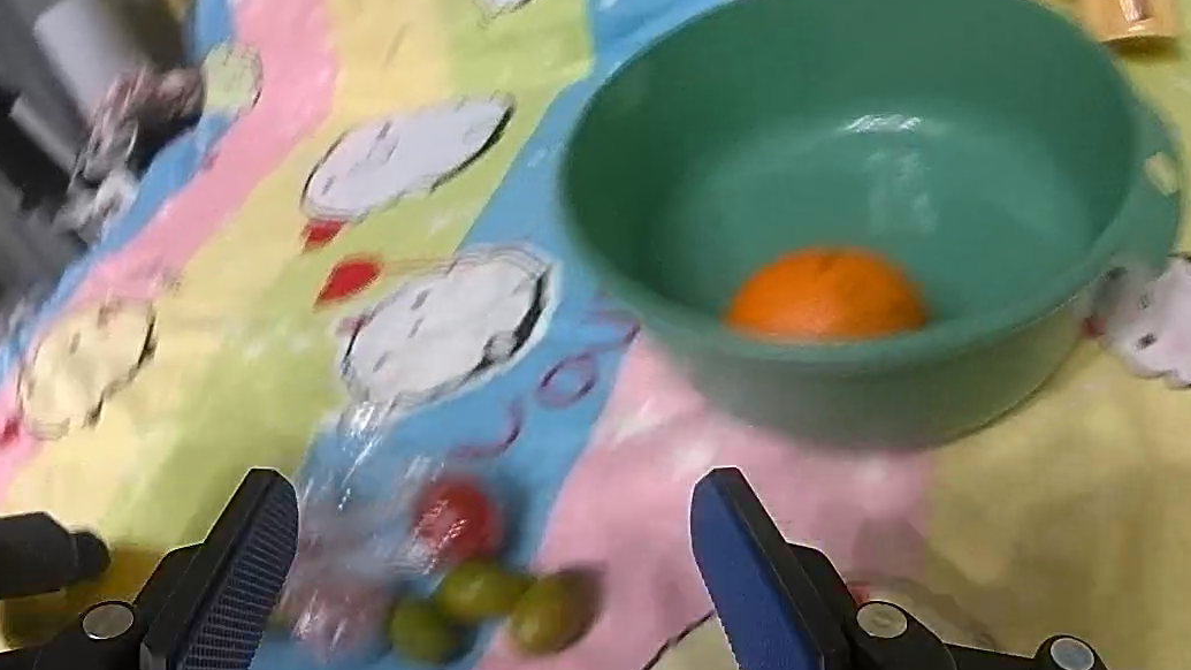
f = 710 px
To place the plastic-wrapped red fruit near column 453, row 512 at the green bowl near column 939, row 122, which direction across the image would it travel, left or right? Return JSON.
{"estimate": "right"}
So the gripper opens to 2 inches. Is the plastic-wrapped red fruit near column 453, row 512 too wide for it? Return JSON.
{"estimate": false}
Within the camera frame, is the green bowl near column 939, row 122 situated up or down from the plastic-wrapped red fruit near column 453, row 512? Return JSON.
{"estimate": "up"}
